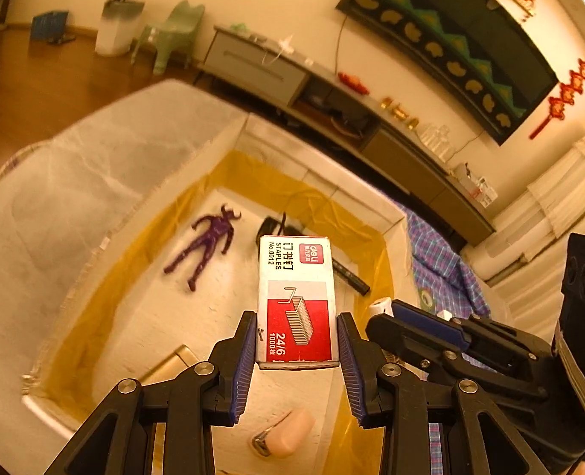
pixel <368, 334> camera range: 5 in.
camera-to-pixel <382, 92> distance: 59 in.
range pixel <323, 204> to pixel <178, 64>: 78 in.
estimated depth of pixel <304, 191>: 12 in.
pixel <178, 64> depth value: 60 in.
